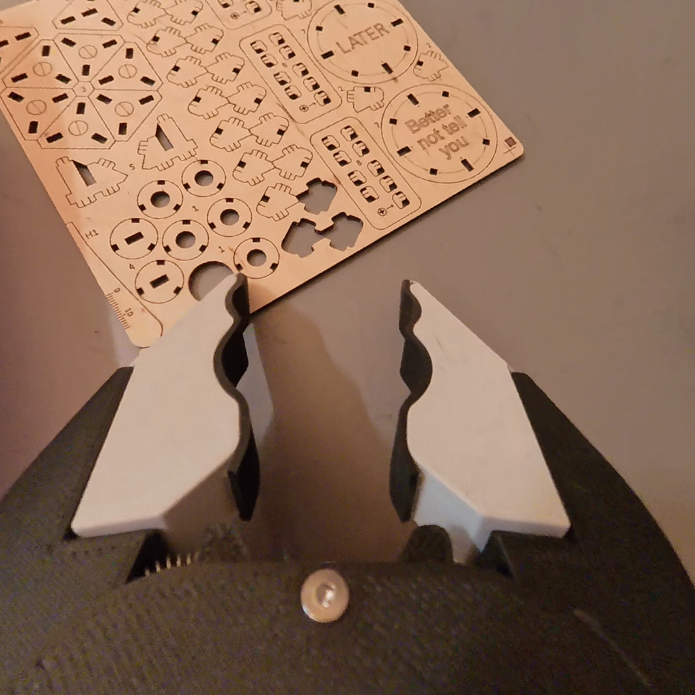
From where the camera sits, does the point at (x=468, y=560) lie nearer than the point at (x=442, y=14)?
yes

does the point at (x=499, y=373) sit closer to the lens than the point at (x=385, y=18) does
yes

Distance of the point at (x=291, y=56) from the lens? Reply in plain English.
The distance from the camera to the point at (x=291, y=56) is 179 millimeters.

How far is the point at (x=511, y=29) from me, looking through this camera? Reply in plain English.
The camera's distance to the point at (x=511, y=29) comes out to 198 millimeters.

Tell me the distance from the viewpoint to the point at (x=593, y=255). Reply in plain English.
Along the camera's viewing axis, the point at (x=593, y=255) is 177 millimeters out.

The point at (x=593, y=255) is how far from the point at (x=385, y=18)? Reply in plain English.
The estimated distance from the point at (x=593, y=255) to the point at (x=385, y=18) is 151 millimeters.

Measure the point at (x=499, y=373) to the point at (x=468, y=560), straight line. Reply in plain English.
The straight-line distance between the point at (x=499, y=373) and the point at (x=468, y=560) is 40 millimeters.

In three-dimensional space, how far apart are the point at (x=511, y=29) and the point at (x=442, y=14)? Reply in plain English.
As the crow flies, the point at (x=511, y=29) to the point at (x=442, y=14) is 36 millimeters.

